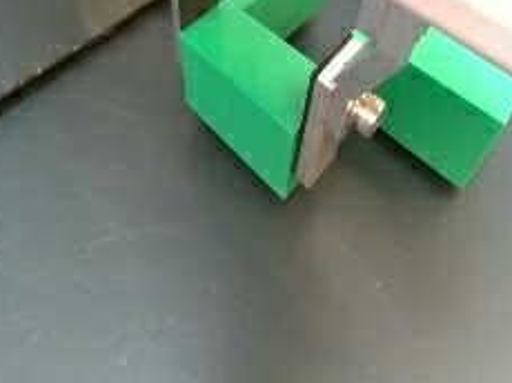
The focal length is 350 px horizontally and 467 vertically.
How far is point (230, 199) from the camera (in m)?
0.15
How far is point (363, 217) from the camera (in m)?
0.15
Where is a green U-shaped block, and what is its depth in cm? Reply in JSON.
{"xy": [243, 79], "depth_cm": 14.5}
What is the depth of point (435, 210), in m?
0.15
